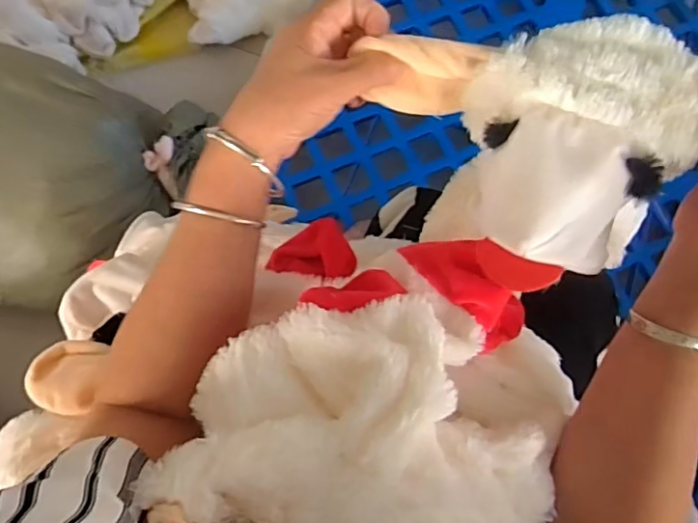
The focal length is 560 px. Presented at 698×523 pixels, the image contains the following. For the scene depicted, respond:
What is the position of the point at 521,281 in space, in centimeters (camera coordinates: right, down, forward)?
(12.4, 1.4, 39.4)

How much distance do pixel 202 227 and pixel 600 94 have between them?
26.9cm

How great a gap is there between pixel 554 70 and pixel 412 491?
0.26 m

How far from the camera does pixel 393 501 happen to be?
30.0cm

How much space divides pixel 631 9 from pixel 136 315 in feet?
4.58

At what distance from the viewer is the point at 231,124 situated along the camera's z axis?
0.37 m

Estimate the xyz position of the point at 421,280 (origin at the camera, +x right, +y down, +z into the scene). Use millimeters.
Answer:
(54, 14, 410)

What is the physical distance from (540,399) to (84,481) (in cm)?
31.1

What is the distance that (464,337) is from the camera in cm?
39.3

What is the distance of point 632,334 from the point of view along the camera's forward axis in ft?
1.23

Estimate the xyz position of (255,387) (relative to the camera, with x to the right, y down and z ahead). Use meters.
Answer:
(-0.055, 0.075, 0.340)

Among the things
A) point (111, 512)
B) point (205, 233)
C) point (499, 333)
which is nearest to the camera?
point (111, 512)

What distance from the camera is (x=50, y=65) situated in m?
0.94

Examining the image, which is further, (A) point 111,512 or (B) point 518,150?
(B) point 518,150

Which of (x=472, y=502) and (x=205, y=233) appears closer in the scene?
(x=472, y=502)

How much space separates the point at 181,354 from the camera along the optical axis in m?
0.38

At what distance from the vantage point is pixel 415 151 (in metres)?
1.09

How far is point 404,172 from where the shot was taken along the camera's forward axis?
3.500 ft

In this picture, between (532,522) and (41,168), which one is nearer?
(532,522)

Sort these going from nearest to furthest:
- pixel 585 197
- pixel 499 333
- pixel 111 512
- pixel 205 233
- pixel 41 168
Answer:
1. pixel 111 512
2. pixel 585 197
3. pixel 205 233
4. pixel 499 333
5. pixel 41 168

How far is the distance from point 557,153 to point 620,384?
0.17 metres

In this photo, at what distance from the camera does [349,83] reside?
36.7cm

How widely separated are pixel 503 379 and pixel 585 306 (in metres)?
0.26
